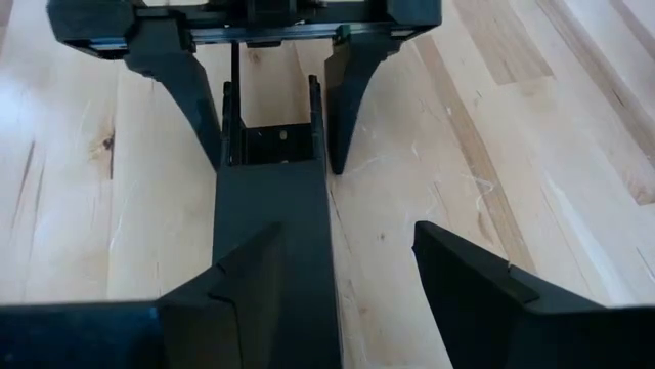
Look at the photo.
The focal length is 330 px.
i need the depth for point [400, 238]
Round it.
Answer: 19 cm
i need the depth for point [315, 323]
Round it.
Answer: 13 cm
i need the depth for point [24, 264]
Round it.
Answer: 19 cm
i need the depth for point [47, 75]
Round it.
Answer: 24 cm
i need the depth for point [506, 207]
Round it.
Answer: 20 cm
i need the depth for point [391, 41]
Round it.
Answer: 17 cm
